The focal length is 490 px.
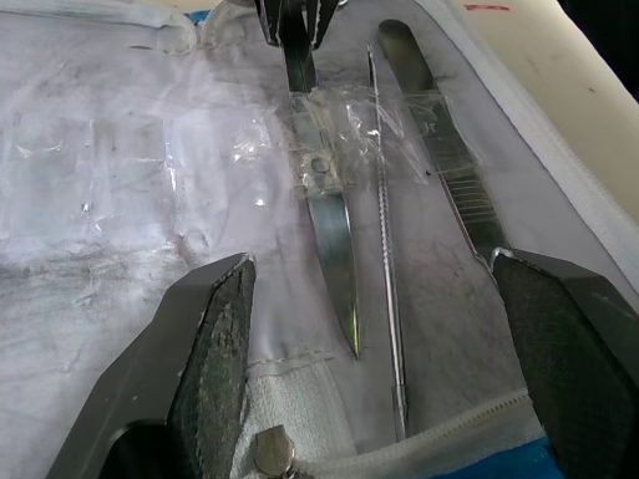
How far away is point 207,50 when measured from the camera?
0.498 feet

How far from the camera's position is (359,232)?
11.1 centimetres

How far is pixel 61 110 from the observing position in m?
0.126

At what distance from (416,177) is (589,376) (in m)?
0.068

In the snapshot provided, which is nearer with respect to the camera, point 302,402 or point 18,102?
point 302,402

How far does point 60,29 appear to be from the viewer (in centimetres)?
14.9

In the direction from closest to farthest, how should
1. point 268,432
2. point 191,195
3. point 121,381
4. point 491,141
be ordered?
1. point 121,381
2. point 268,432
3. point 191,195
4. point 491,141

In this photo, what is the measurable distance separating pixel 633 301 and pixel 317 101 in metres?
0.093

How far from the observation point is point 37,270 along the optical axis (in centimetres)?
9.7

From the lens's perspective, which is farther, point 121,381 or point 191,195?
point 191,195

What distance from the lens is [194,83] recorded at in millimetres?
140

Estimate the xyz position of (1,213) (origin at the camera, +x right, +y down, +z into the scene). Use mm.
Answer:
(-68, -6, 104)

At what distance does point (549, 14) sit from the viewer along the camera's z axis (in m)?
0.194

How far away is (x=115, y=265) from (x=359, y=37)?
0.111m

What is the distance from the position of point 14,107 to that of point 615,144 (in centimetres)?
16.7

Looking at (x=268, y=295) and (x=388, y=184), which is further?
(x=388, y=184)

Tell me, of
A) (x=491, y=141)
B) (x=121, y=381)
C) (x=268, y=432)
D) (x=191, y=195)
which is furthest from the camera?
(x=491, y=141)

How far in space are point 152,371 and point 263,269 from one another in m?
0.044

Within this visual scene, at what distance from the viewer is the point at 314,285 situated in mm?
102

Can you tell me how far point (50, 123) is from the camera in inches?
4.80

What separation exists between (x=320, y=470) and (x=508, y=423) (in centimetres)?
3.4

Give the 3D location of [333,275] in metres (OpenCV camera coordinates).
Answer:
(0.003, 0.008, 0.103)

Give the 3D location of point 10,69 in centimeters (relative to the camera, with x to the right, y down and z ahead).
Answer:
(-8.6, -4.8, 13.5)
